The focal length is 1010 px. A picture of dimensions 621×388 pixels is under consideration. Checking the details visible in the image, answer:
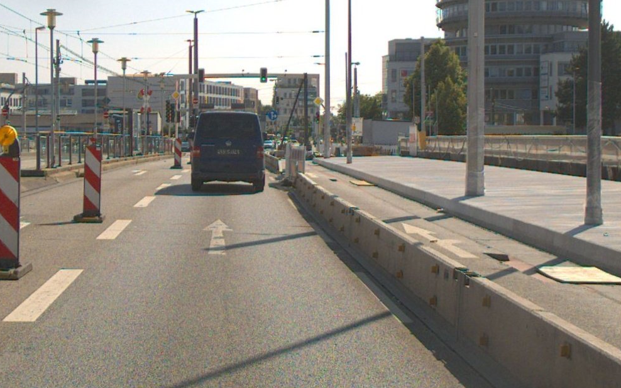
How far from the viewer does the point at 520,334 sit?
6.28m

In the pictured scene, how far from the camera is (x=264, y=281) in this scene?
34.3 feet

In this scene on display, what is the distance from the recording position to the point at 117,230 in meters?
15.2

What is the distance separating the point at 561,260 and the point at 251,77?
6344cm

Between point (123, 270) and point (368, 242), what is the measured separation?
302 cm

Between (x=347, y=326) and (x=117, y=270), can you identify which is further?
(x=117, y=270)

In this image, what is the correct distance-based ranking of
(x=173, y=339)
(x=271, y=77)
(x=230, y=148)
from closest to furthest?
1. (x=173, y=339)
2. (x=230, y=148)
3. (x=271, y=77)

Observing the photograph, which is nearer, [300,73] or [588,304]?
[588,304]

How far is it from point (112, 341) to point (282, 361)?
4.38ft

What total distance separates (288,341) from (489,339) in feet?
4.91

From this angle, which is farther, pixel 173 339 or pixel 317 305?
pixel 317 305

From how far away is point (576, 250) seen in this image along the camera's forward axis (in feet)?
45.5

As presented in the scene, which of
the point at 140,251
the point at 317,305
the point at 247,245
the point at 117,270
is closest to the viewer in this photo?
the point at 317,305

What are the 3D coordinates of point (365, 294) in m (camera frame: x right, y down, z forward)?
(0.52, 0.91, 9.77)

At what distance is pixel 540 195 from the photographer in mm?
21480

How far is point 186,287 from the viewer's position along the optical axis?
9954 mm

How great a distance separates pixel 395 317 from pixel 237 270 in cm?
296

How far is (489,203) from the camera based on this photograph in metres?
19.3

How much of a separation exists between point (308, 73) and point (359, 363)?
69548 millimetres

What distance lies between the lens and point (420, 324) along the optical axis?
823 centimetres

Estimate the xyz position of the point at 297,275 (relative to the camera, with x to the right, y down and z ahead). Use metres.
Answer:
(-0.14, 0.82, 10.93)

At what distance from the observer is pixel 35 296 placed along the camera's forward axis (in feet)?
30.0

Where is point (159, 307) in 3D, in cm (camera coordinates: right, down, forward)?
(-131, 94, 880)
